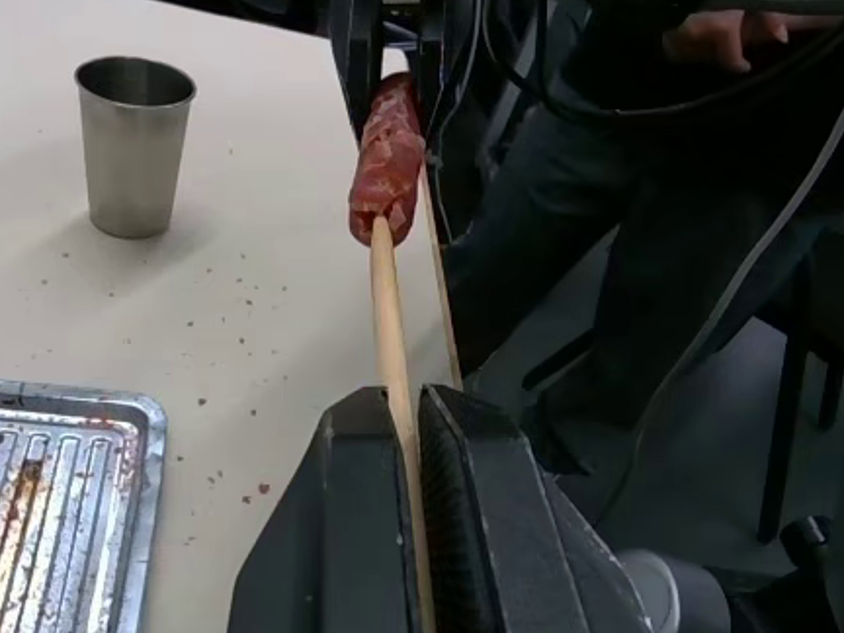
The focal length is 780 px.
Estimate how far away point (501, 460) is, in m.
0.074
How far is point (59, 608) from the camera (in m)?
0.264
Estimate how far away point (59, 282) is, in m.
0.411
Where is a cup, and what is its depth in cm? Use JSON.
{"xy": [131, 147], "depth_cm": 41.3}
